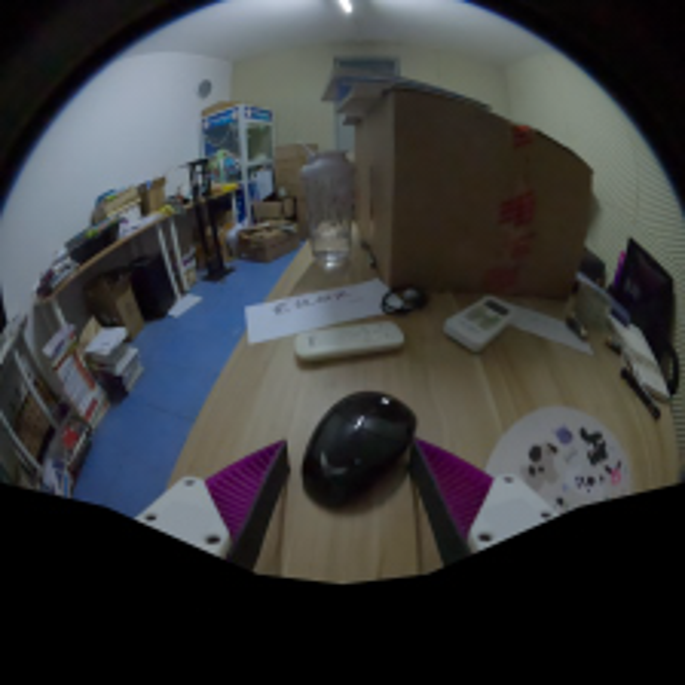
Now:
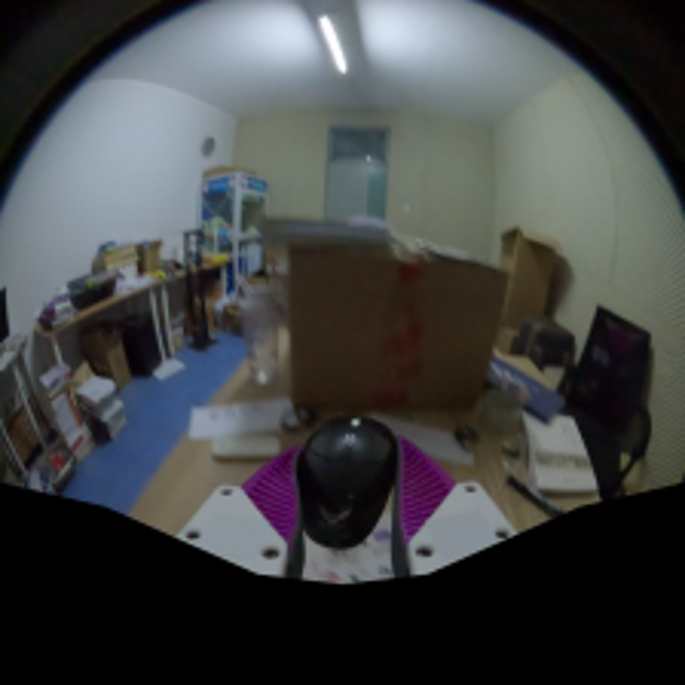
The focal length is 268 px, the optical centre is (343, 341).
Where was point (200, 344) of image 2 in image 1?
[215, 275]
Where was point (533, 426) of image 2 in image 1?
[619, 327]
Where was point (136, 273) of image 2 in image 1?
[139, 215]
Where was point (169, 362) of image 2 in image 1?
[184, 298]
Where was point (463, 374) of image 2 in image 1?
[563, 259]
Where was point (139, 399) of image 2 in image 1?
[155, 342]
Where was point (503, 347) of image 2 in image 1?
hidden
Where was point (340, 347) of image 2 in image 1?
[457, 205]
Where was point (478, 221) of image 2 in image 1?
hidden
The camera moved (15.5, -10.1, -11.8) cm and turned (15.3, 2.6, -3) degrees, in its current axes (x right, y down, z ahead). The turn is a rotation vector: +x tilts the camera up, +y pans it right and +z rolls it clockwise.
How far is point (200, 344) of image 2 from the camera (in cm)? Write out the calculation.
Same point in image 1: (215, 275)
Lens distortion: too large to triangulate
Depth by eye ≈ 242.3 cm
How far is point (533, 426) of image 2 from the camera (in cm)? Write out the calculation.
Same point in image 1: (619, 327)
Lens distortion: too large to triangulate
Depth by eye ≈ 45.1 cm
